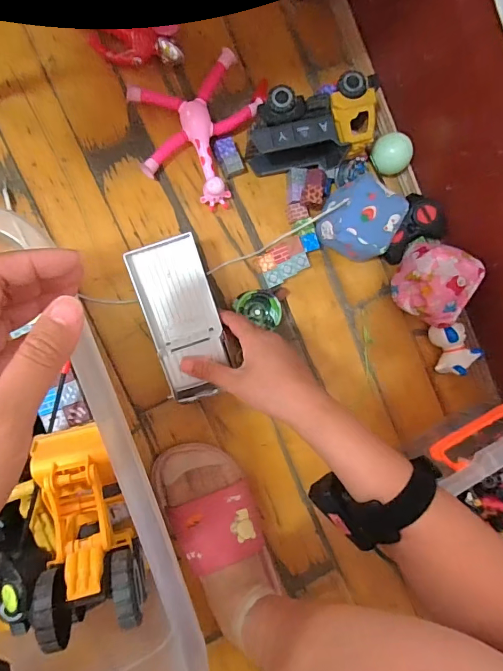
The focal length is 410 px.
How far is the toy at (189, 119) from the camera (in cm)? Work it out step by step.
Endpoints: (223, 48), (223, 206)
Physical size ≈ 19.2 cm
Size in pixels = 206 - 48 = 158 px
Distance = focal length × physical size / size in pixels = 410 × 19.2 / 158 = 49.8 cm
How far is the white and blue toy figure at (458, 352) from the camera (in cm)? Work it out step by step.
Endpoints: (428, 329), (482, 355)
Physical size ≈ 8.2 cm
Size in pixels = √((482 - 428)² + (355 - 329)²) = 60 px
Distance = focal length × physical size / size in pixels = 410 × 8.2 / 60 = 56.0 cm
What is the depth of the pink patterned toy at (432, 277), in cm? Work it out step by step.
Endpoints: (455, 247), (414, 316)
Physical size ≈ 10.4 cm
Size in pixels = √((455 - 414)² + (316 - 247)²) = 80 px
Distance = focal length × physical size / size in pixels = 410 × 10.4 / 80 = 53.3 cm
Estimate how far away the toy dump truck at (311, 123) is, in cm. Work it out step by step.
Endpoints: (248, 132), (376, 132)
Physical size ≈ 15.4 cm
Size in pixels = 376 - 248 = 128 px
Distance = focal length × physical size / size in pixels = 410 × 15.4 / 128 = 49.3 cm
